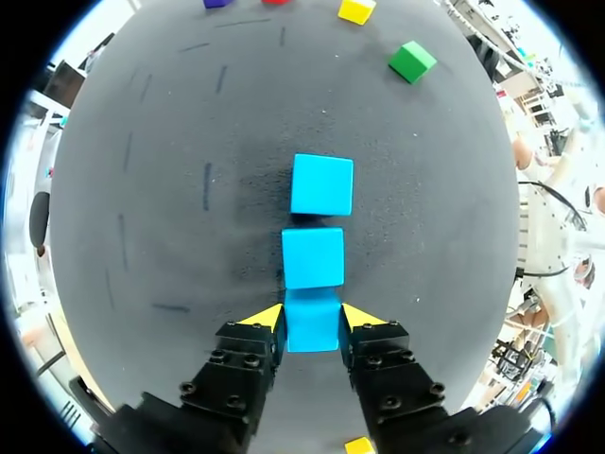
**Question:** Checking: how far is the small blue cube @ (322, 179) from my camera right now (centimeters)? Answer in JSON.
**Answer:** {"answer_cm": 9.7}

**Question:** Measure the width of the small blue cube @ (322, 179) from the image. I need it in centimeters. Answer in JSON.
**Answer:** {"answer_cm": 3.0}

